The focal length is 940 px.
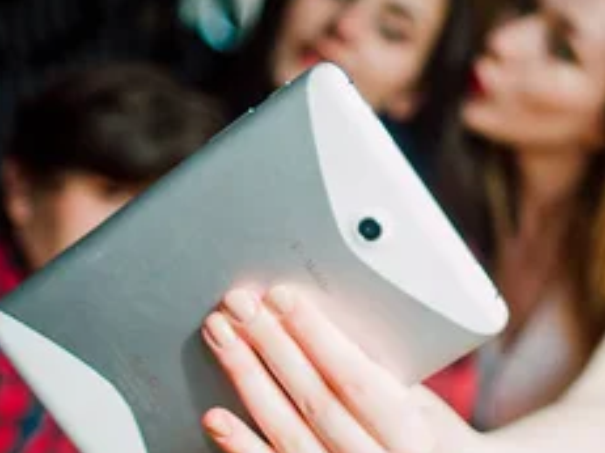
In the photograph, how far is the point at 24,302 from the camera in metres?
0.46

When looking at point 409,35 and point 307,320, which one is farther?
point 409,35

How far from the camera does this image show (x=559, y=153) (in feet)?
2.76

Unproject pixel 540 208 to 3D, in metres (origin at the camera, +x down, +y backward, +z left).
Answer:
(-0.02, -0.88, -0.23)

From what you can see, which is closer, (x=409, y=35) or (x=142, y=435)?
(x=142, y=435)

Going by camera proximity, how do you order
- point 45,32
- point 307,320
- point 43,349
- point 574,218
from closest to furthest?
point 307,320 < point 43,349 < point 574,218 < point 45,32

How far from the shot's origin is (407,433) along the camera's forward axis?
411 mm

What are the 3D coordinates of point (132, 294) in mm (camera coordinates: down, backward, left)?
(32, -440, 77)

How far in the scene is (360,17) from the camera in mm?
905

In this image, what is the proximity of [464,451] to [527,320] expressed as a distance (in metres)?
0.42

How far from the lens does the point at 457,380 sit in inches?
30.2

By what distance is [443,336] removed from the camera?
1.33ft

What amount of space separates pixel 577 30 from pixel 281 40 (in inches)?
12.3

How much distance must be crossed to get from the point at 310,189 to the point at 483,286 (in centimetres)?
8

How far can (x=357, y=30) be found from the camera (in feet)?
2.95

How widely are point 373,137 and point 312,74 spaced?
0.04m

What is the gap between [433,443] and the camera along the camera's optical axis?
43 cm

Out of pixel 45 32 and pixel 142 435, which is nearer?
pixel 142 435

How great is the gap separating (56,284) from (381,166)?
17 centimetres

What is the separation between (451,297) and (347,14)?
1.86 ft

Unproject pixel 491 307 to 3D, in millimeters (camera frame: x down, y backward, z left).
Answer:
(35, -392, -80)

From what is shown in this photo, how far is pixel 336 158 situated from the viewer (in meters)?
0.39

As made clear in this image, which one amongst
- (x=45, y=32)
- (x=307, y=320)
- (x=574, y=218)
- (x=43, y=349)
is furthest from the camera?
(x=45, y=32)
